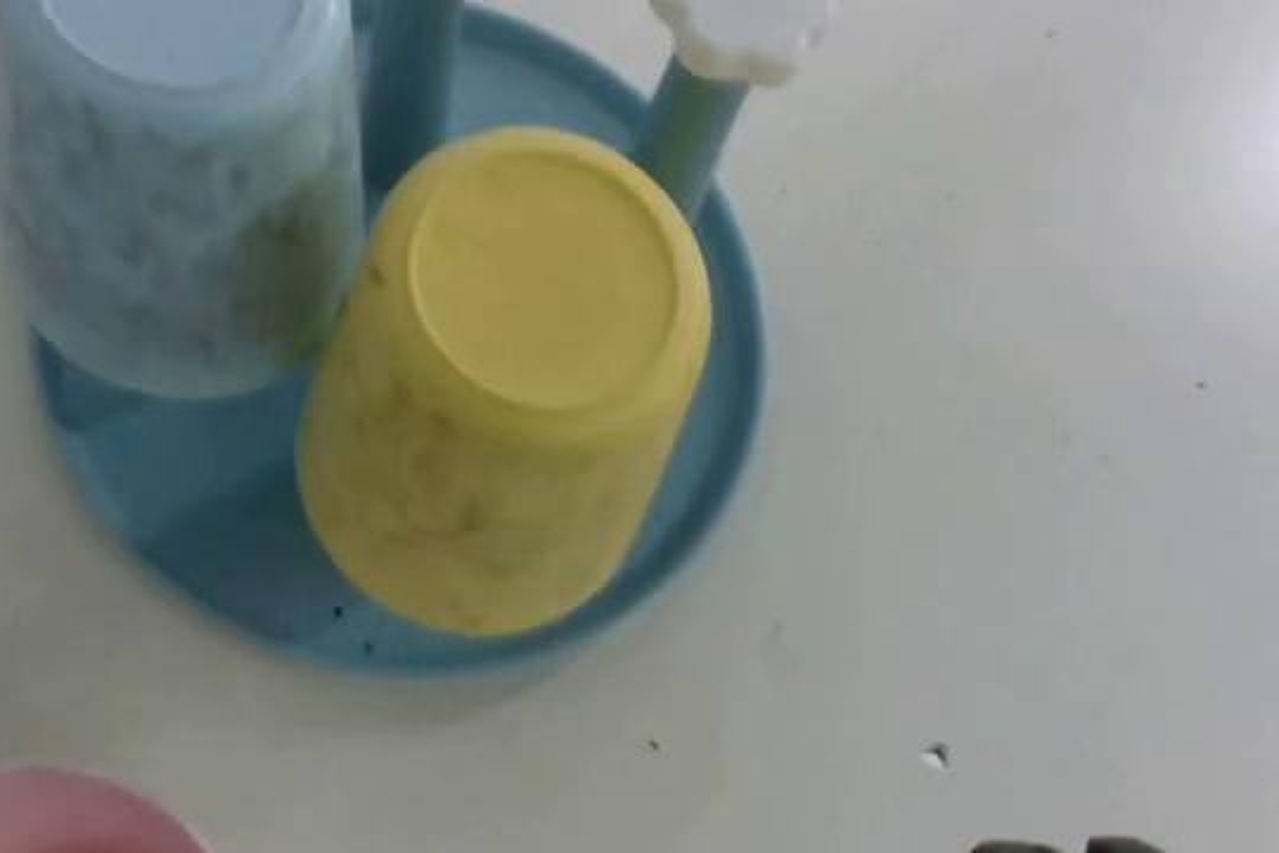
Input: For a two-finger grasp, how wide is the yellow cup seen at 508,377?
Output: roughly 0.065 m
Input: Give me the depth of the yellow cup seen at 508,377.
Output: roughly 0.241 m
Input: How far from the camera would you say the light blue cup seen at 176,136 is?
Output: roughly 0.240 m
